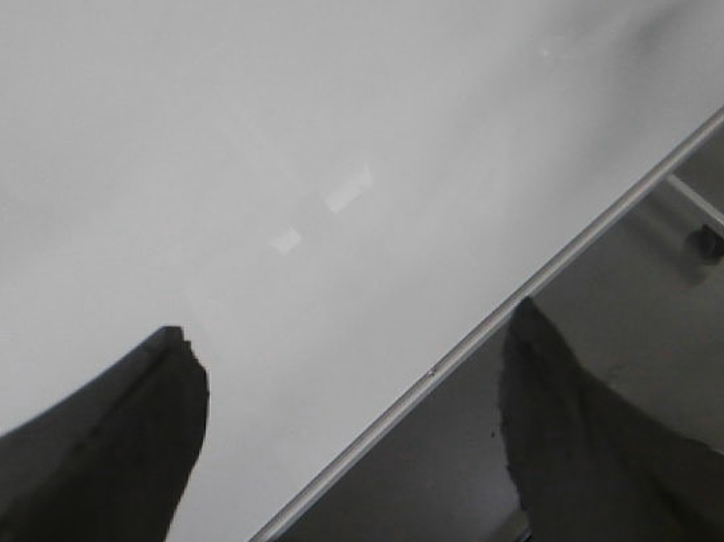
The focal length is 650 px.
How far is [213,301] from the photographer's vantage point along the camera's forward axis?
1.134 ft

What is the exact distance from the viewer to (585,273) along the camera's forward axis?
1.246 m

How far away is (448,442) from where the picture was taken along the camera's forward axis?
45.68 inches

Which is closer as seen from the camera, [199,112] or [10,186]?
[10,186]

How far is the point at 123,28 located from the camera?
0.262m

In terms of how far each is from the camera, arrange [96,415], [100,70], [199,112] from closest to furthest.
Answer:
1. [96,415]
2. [100,70]
3. [199,112]

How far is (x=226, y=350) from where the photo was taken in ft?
1.194

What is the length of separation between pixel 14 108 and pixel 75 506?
22.6 cm

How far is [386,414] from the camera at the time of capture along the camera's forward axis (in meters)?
0.466

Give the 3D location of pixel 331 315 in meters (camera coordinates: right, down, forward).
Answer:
(-0.018, 0.027, 0.396)

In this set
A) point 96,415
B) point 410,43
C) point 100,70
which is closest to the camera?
point 96,415

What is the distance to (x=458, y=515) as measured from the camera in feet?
3.687

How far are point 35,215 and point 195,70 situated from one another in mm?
92

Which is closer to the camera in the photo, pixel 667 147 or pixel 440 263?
pixel 440 263

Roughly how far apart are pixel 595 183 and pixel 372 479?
80.0 centimetres

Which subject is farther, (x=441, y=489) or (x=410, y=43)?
(x=441, y=489)

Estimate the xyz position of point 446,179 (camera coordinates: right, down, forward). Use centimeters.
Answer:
(5.2, -5.6, 39.8)

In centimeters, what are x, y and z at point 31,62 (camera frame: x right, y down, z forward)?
(-12.8, -8.1, 24.9)

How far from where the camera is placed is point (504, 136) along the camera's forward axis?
40.9 centimetres

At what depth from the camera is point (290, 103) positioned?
0.318m

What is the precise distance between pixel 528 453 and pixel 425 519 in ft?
3.574

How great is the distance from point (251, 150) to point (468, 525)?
0.959 metres

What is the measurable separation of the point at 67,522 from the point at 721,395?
4.246 feet
